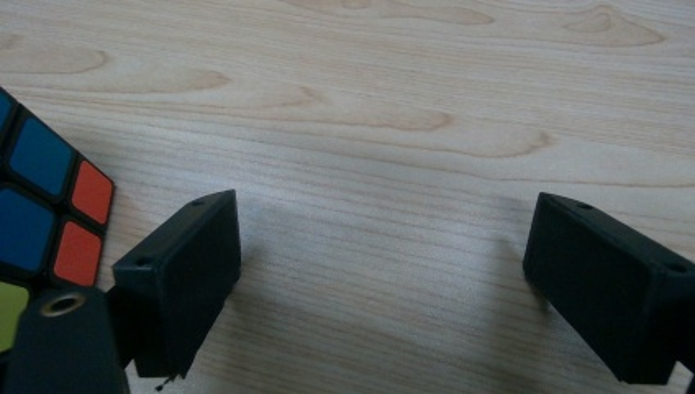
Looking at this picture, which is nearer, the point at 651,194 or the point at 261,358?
the point at 261,358

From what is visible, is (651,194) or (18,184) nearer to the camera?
(18,184)

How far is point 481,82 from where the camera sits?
13.2cm

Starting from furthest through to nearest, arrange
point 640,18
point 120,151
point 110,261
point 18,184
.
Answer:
1. point 640,18
2. point 120,151
3. point 110,261
4. point 18,184

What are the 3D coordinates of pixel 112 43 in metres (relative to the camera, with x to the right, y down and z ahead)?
(-0.095, -0.062, 0.144)

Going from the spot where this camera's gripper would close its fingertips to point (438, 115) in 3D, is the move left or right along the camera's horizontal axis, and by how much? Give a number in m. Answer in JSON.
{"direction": "right", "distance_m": 0.023}

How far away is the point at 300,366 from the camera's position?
0.088 metres

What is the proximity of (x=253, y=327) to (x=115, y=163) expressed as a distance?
73 mm

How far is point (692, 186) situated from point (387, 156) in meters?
0.096

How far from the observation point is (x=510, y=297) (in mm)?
96

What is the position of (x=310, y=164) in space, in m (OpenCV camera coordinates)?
(-0.012, -0.010, 0.116)

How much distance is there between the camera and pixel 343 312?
9.4 cm

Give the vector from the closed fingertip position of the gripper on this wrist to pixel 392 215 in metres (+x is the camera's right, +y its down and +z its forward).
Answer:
(0.005, -0.001, -0.005)

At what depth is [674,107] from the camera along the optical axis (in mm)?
126

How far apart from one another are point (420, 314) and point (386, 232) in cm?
2.5

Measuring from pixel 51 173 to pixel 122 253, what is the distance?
2.8 cm

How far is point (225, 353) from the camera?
0.295 feet

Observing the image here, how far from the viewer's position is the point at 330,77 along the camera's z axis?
0.438 feet

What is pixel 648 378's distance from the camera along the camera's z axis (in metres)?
0.062

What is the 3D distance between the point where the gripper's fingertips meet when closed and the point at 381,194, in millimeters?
8

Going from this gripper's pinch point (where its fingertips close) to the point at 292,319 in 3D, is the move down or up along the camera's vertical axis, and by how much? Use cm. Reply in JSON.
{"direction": "down", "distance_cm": 2.6}

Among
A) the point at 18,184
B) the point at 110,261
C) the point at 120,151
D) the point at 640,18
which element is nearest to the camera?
the point at 18,184

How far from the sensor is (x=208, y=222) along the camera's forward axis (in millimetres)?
75

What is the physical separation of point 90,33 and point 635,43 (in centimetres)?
22.1

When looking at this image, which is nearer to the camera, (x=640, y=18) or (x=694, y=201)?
(x=694, y=201)

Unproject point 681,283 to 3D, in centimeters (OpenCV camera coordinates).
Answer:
(5.3, 1.4, 5.6)

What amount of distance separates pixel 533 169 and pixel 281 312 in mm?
89
